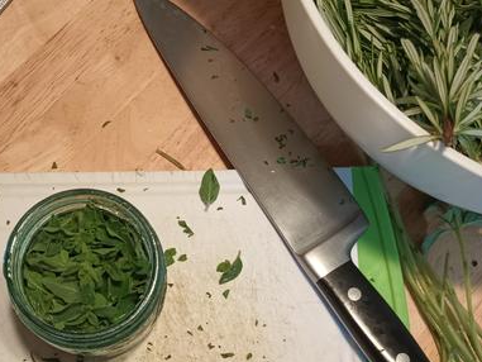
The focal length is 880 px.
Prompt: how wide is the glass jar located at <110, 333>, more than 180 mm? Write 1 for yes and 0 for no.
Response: 0

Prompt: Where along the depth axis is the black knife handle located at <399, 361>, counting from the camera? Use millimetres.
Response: 439

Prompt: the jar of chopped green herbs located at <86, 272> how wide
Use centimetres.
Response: 8

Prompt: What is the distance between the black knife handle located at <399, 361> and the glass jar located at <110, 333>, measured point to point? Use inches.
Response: 6

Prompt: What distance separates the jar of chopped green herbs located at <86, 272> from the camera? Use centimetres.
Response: 43

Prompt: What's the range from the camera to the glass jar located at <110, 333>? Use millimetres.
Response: 402

